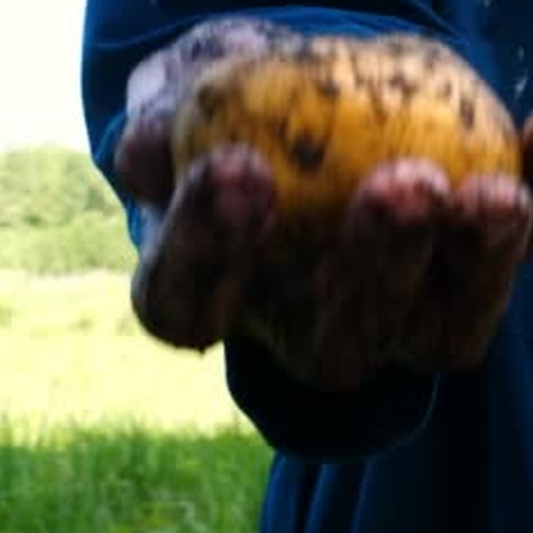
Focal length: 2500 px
Operator: Report the depth value at the yellow potato.
A) 26.6 inches B) 50.8 inches
Robot: A
Operator: distance the spot at pixel (383, 227) and the yellow potato at (346, 117)
A) 4.7 inches B) 2.4 inches
Robot: B
Operator: If I'm looking through this camera, how far away is the spot at pixel (417, 337)?
A) 70.5 inches B) 43.0 inches C) 26.2 inches D) 115.7 inches
Robot: C
Operator: What depth would a depth sensor at the camera report for the spot at pixel (383, 227)?
A) 40.0 inches B) 65.1 inches C) 24.6 inches D) 105.9 inches
Robot: C
Operator: Estimate the camera's range to the spot at pixel (410, 106).
A) 26.8 inches B) 7.4 inches C) 14.1 inches
Robot: A
Operator: Guess how far the spot at pixel (362, 406) is from the lens.
A) 50.1 inches B) 9.3 inches C) 28.6 inches D) 16.3 inches
Robot: C
Operator: What's the distance between the spot at pixel (410, 106) and the spot at pixel (362, 406)?
A) 3.7 inches B) 2.2 inches
Robot: A
